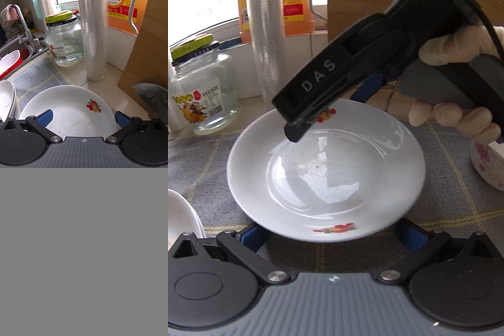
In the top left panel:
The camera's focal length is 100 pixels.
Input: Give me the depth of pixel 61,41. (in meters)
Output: 0.213 m
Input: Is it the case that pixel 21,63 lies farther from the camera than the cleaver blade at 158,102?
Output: yep
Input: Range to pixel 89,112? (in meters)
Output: 0.171 m
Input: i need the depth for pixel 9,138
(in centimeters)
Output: 4.3 cm
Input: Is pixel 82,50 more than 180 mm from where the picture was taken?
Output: yep
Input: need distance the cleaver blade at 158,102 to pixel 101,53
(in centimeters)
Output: 13.2 cm
